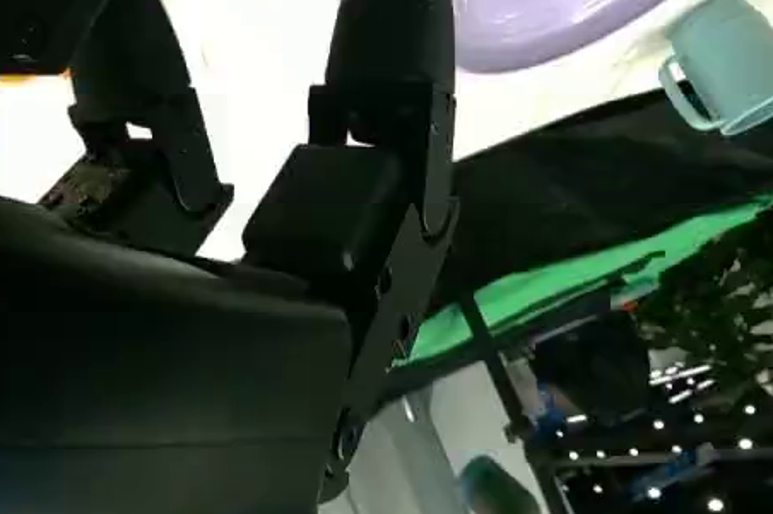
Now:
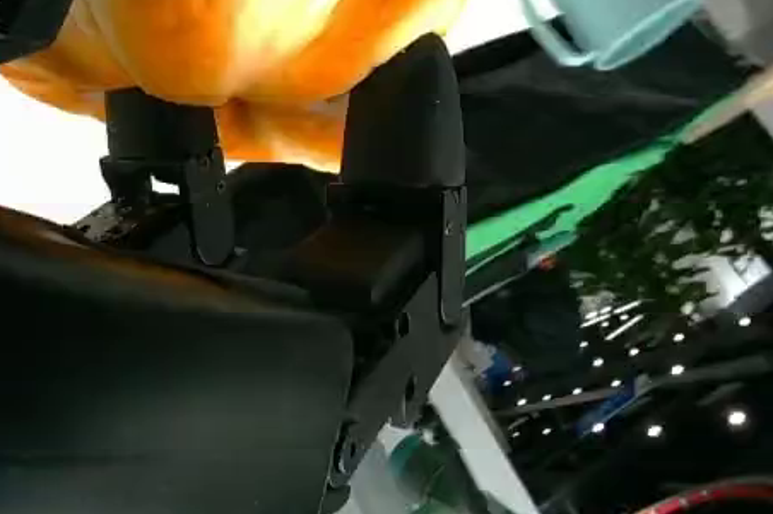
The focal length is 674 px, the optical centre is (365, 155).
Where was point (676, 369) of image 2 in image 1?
[744, 443]
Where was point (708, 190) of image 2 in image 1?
out of view
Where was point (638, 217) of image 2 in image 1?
[719, 276]
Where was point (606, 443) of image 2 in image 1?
[661, 510]
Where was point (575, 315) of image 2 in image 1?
[645, 367]
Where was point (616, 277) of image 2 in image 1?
[689, 335]
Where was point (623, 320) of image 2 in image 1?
[689, 384]
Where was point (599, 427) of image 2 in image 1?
[655, 493]
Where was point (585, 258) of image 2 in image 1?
[660, 311]
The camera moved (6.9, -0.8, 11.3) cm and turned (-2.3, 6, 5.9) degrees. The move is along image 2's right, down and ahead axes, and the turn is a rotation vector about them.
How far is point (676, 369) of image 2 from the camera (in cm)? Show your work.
In image 1: (744, 443)
Lens distortion: small
Corrected for the turn = (744, 443) rotated by (2.3, -6, -5.9) degrees = (675, 364)
Parallax in y = 364 - 369 = -5 px, too small to triangulate
Estimated depth ≈ 472.8 cm
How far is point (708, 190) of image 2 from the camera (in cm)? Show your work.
In image 1: out of view, so can't triangulate
Estimated depth ≈ 368.2 cm
